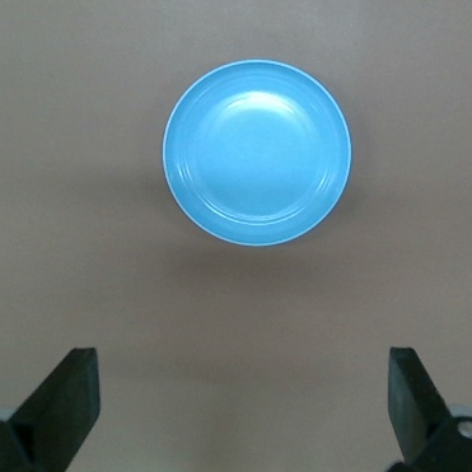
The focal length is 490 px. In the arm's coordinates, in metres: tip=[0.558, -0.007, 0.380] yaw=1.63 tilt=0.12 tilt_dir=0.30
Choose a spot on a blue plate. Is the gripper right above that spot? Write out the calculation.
Blue plate: pixel (256, 150)
Going straight down, the gripper lands at: (257, 159)
Gap right in the picture ≈ 0.000 m
Gap up in the picture ≈ 0.010 m
Picture right, in the arm's axes = (cos(yaw), sin(yaw)) = (cos(1.63), sin(1.63)) = (-0.059, 0.998)
Picture up, in the arm's axes = (-sin(yaw), cos(yaw)) = (-0.998, -0.059)
Move = gap right × picture right + gap up × picture up = 0.000 × (-0.059, 0.998) + 0.010 × (-0.998, -0.059) = (-0.010, -0.001) m
Target = tip + move = (0.558, -0.007) + (-0.010, -0.001) = (0.548, -0.008) m
Distance to move = √((-0.010)² + (-0.001)²) = 0.010 m
Lined up (within 0.02 m)? 0.010 < 0.02, so yes
